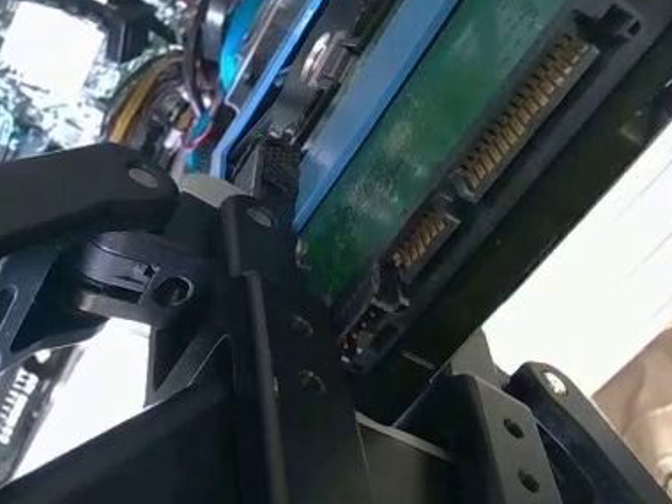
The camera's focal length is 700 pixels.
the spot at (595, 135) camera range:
89 mm.
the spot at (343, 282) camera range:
115 mm.
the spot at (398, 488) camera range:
84 mm.
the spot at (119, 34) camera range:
195 mm.
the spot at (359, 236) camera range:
116 mm.
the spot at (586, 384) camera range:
541 mm.
